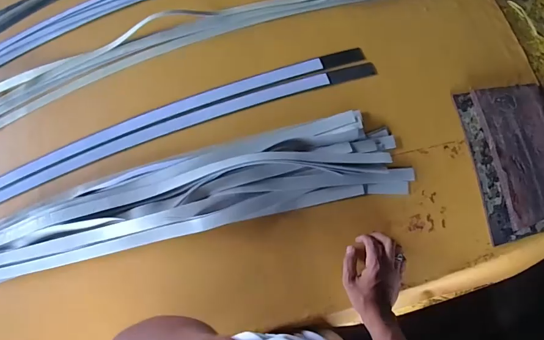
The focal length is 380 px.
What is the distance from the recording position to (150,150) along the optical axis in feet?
2.162

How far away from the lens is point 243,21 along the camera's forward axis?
69.7cm

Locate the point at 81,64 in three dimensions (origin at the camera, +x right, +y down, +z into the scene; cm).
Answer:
(-39.4, -22.9, 69.2)

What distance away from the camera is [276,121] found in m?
0.677

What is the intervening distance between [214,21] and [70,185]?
1.377 feet

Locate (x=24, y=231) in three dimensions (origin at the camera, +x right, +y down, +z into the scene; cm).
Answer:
(-49.3, 10.7, 62.1)

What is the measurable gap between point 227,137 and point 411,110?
13.56 inches

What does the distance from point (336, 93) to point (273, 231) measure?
0.908ft

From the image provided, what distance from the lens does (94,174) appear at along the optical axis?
2.100 feet

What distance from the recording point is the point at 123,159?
64.9 centimetres

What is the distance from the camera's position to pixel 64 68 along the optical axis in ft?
2.282

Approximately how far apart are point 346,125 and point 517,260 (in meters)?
0.421

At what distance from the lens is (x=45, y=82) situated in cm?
69.7

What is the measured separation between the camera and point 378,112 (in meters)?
0.670

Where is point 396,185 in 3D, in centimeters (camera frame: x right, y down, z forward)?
(21.7, 2.4, 63.3)

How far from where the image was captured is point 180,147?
0.660m

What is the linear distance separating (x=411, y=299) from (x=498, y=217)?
22.3 centimetres
